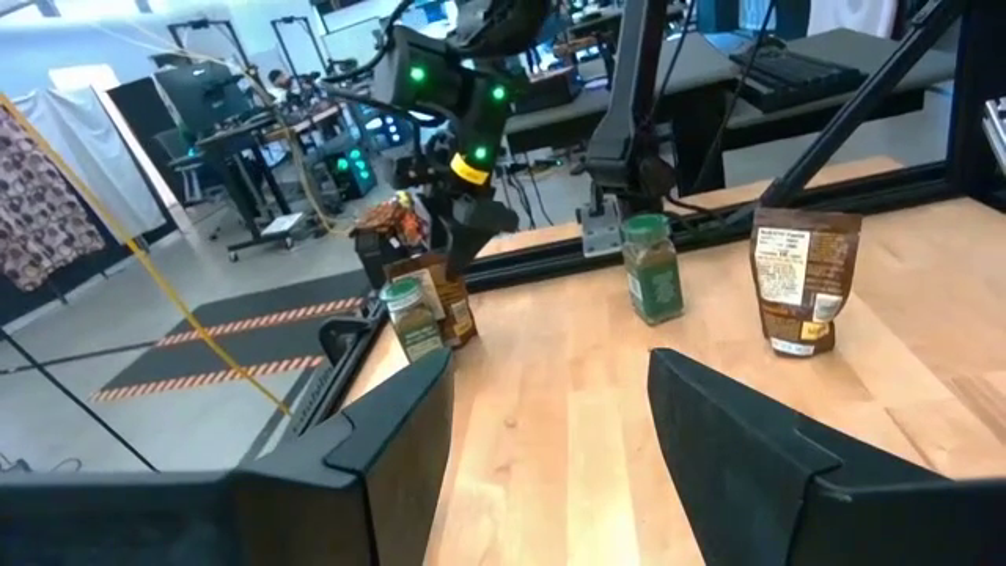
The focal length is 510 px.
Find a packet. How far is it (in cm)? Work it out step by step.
Pixel: (805, 242)
Endpoints: (792, 356), (808, 211)
Size in pixels = √((808 - 792)² + (356 - 211)²) = 146 px
Physical size ≈ 12.2 cm
Distance = focal length · physical size / size in pixels = 510 · 12.2 / 146 = 42.6 cm
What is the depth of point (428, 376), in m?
0.09
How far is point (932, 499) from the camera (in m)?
0.04
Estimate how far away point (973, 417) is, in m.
0.34
